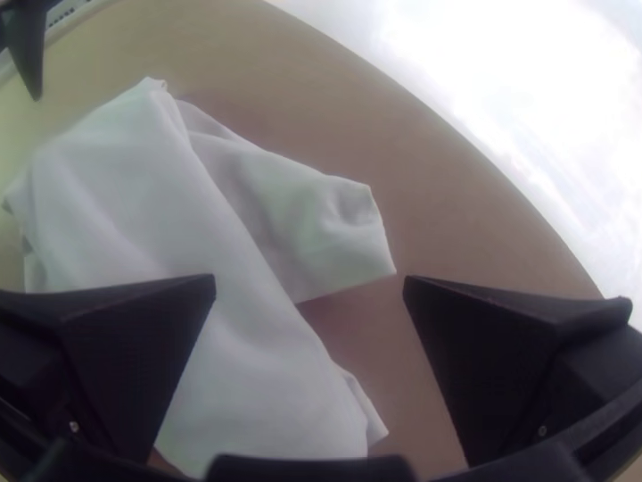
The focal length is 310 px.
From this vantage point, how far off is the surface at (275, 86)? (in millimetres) Around 250 mm
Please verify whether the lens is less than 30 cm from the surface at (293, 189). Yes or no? Yes
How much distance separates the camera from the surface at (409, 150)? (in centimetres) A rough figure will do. Around 23 cm
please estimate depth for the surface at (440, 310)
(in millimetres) Around 83 mm
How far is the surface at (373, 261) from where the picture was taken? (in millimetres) Around 142 mm
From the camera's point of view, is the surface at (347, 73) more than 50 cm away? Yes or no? No
